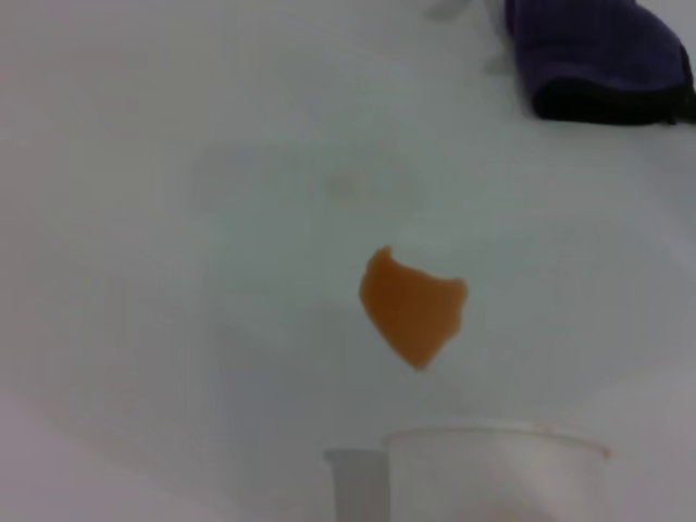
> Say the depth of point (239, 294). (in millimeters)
268 millimeters
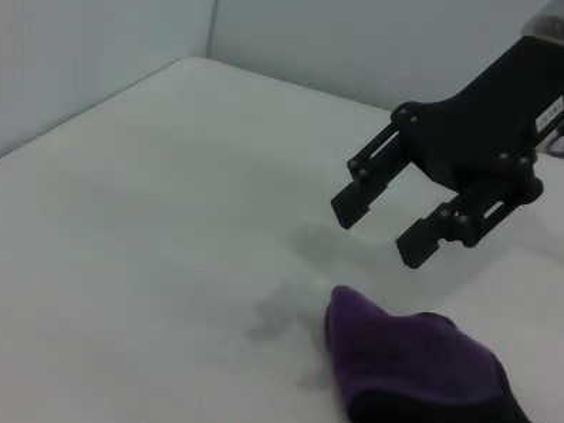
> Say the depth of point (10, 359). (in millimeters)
459 millimeters
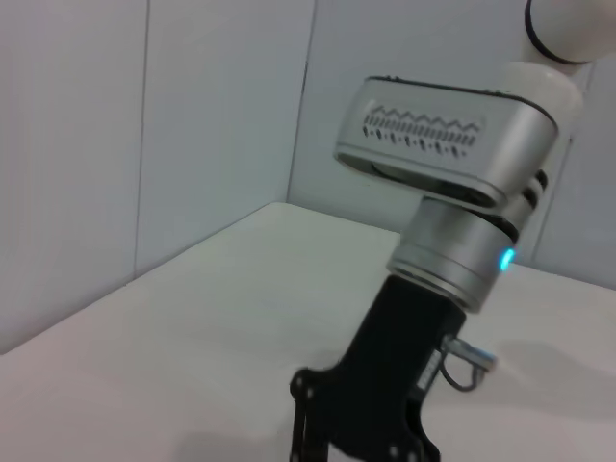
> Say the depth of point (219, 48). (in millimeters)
654 millimeters
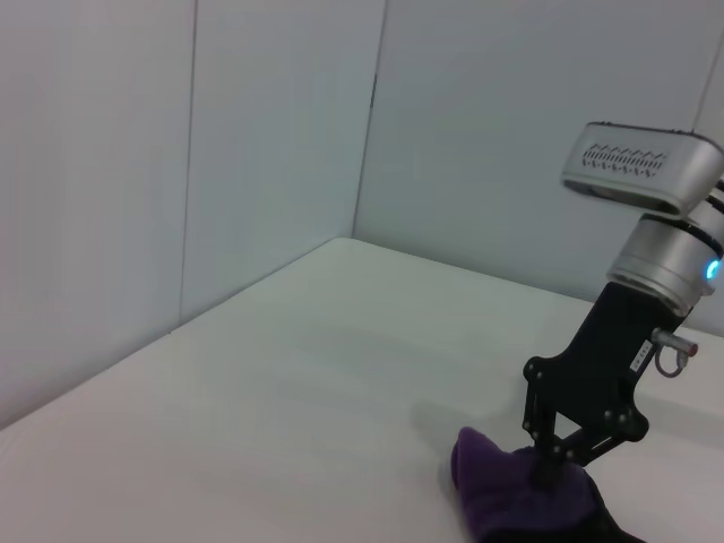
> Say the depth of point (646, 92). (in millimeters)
804 millimeters
